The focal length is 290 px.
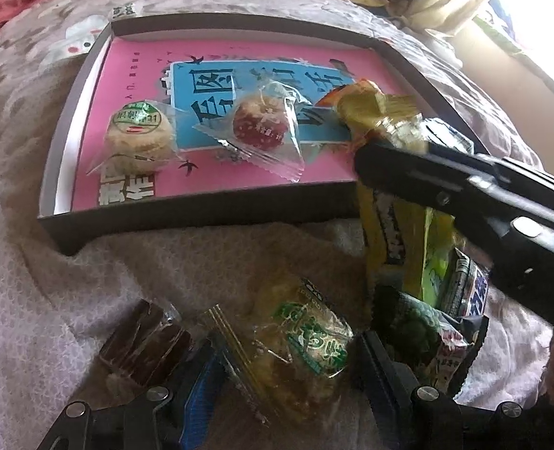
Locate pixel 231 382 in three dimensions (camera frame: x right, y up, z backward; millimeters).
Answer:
(-18, -60, -100)

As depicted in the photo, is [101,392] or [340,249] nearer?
[101,392]

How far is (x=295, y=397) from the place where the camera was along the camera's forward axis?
0.092 metres

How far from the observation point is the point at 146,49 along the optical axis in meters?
0.213

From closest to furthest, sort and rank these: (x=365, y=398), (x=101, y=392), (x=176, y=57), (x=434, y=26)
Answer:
1. (x=101, y=392)
2. (x=365, y=398)
3. (x=176, y=57)
4. (x=434, y=26)

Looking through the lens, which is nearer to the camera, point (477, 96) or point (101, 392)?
point (101, 392)

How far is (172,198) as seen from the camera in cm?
10.4

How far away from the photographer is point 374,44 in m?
0.291

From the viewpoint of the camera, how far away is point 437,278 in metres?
0.160

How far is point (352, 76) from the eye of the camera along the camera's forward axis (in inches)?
10.32

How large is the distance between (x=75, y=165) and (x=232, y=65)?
153mm

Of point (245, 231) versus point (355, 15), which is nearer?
point (245, 231)

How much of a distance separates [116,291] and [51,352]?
0.123ft

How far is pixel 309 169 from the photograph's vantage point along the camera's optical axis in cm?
17.1

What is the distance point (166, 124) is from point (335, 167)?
0.334 feet

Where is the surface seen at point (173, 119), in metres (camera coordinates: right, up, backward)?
(-0.066, 0.068, -0.171)

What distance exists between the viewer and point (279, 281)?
0.117 m

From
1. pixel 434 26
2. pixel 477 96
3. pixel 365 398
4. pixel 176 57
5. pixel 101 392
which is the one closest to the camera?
pixel 101 392

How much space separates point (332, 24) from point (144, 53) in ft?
1.108

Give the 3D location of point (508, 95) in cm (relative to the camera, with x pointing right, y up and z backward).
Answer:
(126.4, 79.0, -115.3)

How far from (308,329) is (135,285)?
0.070m

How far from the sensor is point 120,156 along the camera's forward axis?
4.95 inches

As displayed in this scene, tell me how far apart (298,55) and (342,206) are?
20.2cm
